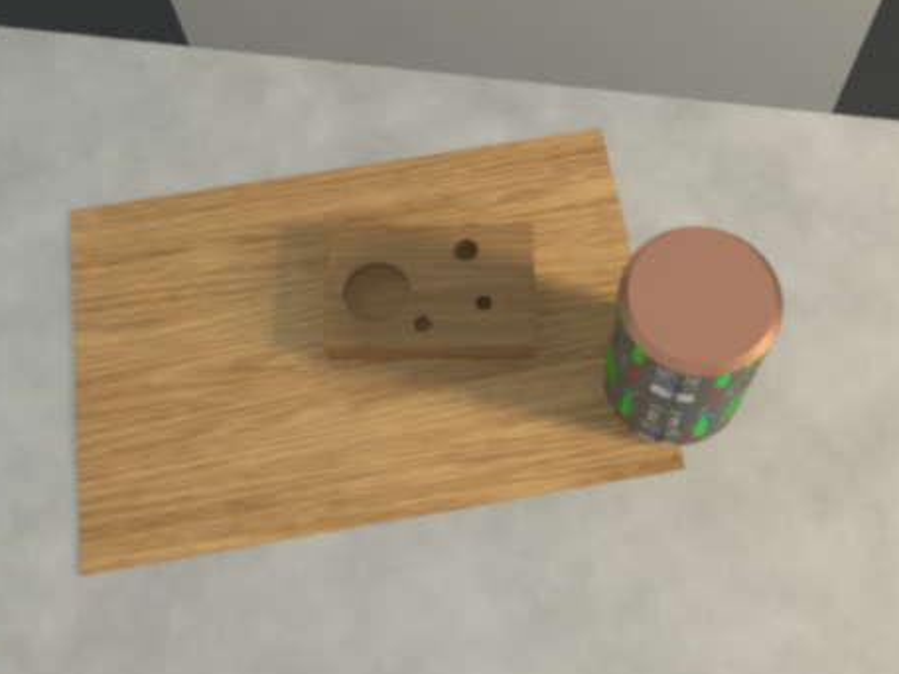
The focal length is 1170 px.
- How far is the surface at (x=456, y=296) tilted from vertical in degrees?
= 90
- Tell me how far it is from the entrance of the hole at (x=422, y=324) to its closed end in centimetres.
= 0.7
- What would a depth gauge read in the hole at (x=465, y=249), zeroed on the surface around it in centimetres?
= 1.2
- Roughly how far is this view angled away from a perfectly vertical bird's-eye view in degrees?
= 23
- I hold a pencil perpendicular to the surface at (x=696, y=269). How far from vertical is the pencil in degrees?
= 0
